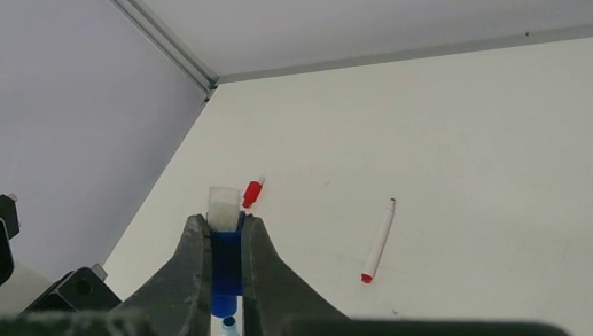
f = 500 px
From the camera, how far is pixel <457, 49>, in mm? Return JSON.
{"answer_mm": 566}
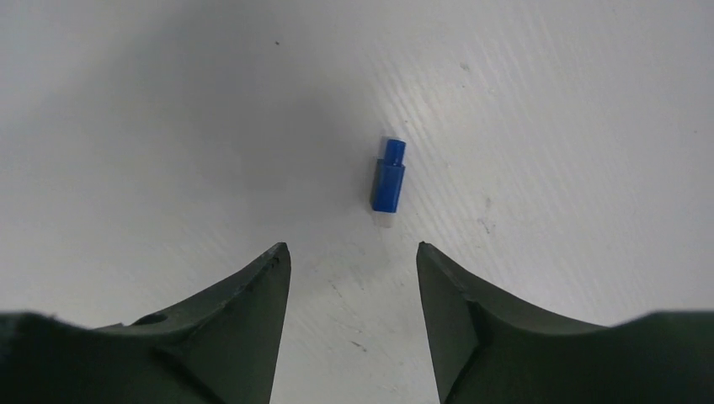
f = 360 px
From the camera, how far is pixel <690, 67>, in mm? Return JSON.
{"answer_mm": 181}
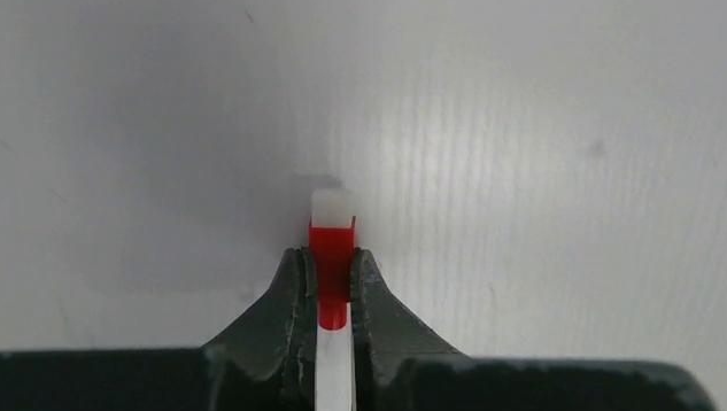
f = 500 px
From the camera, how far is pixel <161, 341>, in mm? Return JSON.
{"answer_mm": 150}
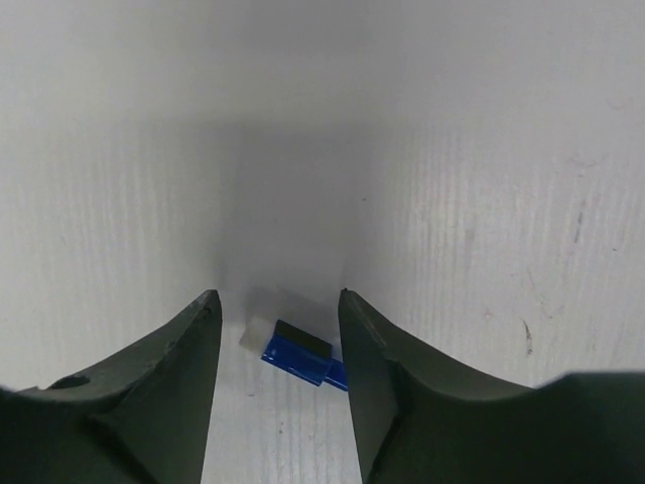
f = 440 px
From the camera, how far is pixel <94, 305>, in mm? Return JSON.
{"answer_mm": 160}
